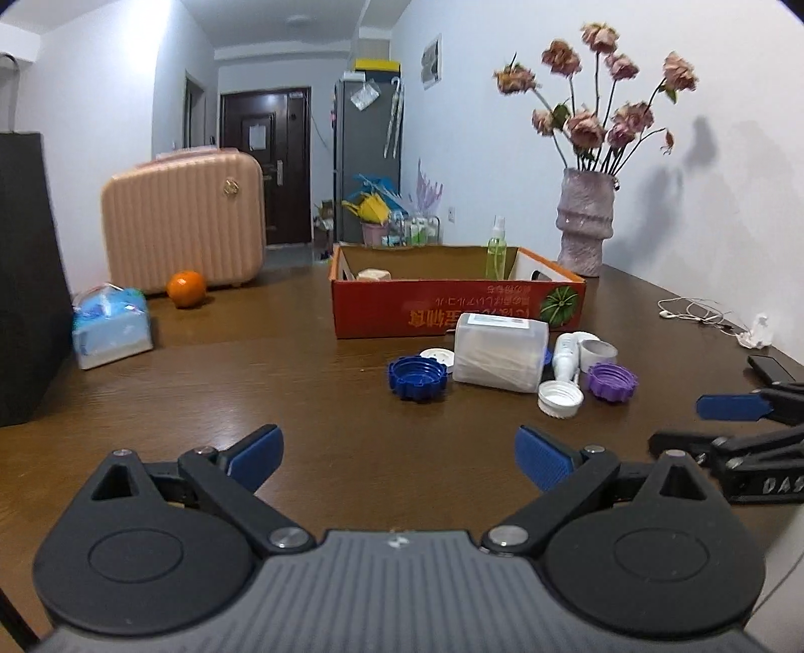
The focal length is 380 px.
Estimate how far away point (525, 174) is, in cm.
133.0
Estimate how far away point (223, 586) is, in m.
0.041
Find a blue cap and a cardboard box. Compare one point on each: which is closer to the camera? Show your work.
Blue cap: at (414, 377), depth ≈ 33.9 cm
Cardboard box: at (439, 282), depth ≈ 42.5 cm
Comparison: 33.9 < 42.5
Closer: blue cap
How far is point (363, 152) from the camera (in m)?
2.923
